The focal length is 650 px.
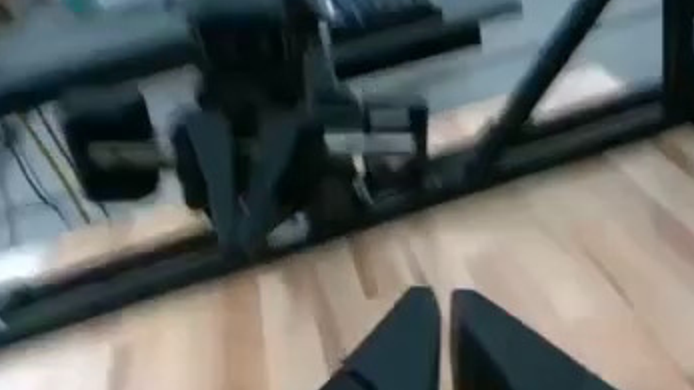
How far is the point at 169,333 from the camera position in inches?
22.28

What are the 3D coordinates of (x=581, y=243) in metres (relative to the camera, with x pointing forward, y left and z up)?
(0.534, -0.197, -0.040)

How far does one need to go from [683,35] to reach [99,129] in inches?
21.17

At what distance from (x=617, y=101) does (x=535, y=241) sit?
212 millimetres

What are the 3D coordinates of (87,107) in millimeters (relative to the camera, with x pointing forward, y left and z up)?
(312, 122, 41)

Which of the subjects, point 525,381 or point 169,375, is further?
point 169,375

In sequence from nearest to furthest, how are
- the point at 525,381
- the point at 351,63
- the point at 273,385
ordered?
the point at 525,381 < the point at 273,385 < the point at 351,63

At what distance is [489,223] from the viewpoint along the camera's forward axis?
1.928 feet

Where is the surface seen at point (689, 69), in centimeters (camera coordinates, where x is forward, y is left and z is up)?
(61.5, -33.6, 12.4)

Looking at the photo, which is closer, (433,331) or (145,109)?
(433,331)

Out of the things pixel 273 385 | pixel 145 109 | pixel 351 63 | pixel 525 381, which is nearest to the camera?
pixel 525 381

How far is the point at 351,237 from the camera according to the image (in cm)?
62.2

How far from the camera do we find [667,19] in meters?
0.604

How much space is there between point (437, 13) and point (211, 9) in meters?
0.599

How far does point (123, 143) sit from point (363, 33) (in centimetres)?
55.7

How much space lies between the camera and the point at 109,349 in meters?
0.567

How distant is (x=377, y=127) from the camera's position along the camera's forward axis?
1.084 ft

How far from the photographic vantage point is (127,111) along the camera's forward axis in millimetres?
316

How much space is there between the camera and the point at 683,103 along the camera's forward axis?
63.0 centimetres

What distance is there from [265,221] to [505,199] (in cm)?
36.9

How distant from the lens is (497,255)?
0.548 m

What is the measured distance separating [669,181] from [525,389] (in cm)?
57.7
